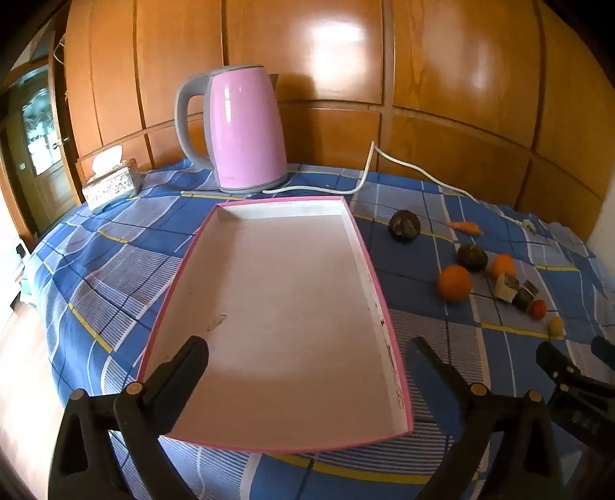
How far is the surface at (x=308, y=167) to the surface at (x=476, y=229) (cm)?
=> Looks like 36.3 centimetres.
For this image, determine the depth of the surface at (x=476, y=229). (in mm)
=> I'd estimate 305 millimetres.
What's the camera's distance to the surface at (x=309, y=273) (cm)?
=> Its depth is about 24.5 centimetres.
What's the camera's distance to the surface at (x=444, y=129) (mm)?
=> Somewhere near 377 millimetres.
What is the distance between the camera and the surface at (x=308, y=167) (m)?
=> I'd estimate 0.490 metres.
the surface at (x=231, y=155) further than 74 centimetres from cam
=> No.
